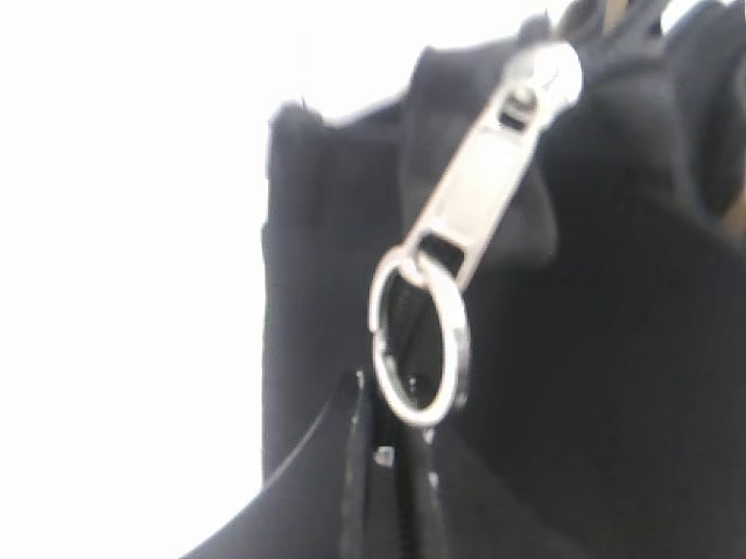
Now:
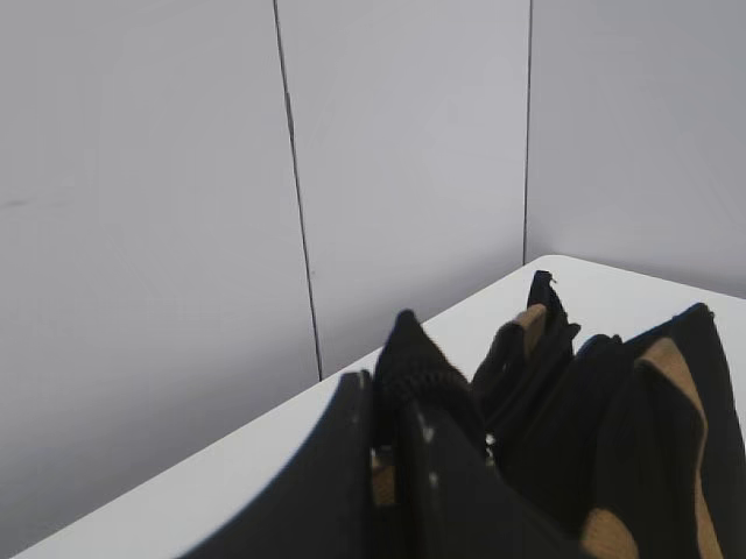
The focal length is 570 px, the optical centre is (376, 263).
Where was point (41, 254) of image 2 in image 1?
out of view
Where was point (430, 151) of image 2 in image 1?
out of view
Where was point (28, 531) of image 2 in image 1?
out of view
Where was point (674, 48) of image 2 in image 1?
out of view
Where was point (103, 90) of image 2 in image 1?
out of view
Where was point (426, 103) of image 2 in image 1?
out of view
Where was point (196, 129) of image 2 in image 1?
out of view
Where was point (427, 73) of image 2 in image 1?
out of view
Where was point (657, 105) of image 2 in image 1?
out of view
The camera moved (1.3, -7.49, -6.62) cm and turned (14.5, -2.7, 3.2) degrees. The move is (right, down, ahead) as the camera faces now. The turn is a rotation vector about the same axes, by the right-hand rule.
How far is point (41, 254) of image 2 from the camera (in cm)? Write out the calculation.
Match in image 1: out of view, so can't triangulate
Estimated depth ≈ 41.9 cm
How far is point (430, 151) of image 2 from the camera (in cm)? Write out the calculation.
Match in image 1: out of view, so can't triangulate
Estimated depth ≈ 67.5 cm
